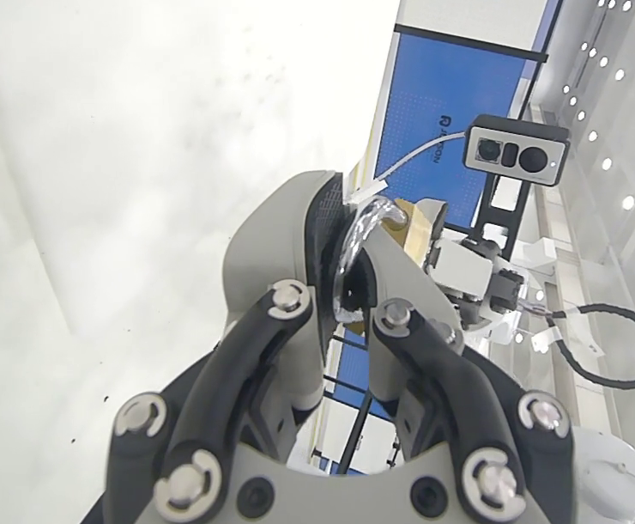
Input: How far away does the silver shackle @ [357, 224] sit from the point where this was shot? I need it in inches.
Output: Approximately 4.8in.
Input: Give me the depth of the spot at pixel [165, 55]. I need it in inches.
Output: About 7.6in.
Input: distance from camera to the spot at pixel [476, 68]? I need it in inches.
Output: I'd say 105.9in.
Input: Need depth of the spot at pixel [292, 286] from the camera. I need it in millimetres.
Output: Approximately 97mm.
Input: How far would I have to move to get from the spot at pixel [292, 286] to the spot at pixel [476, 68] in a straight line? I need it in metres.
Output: approx 3.145m
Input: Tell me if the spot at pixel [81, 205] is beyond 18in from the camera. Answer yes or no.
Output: No
